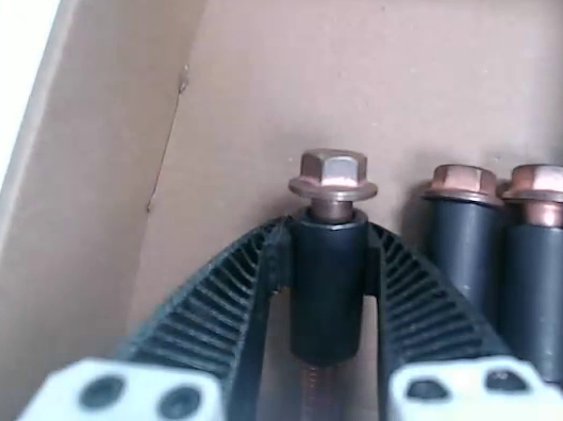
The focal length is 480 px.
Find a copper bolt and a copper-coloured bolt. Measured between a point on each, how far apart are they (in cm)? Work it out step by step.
Copper bolt: pixel (332, 181), depth ≈ 11.5 cm
Copper-coloured bolt: pixel (456, 181), depth ≈ 12.0 cm
Difference across the image ≈ 3.1 cm
Depth difference = 12.0 − 11.5 = 0.5 cm
Total distance = √(difference across the image² + depth difference²) = √(3.1² + 0.5²) = 3.1 cm
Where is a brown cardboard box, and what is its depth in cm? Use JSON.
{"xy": [212, 53], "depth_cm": 16.2}
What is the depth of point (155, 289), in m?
0.15
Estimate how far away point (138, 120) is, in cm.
14.2
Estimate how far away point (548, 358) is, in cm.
10.8
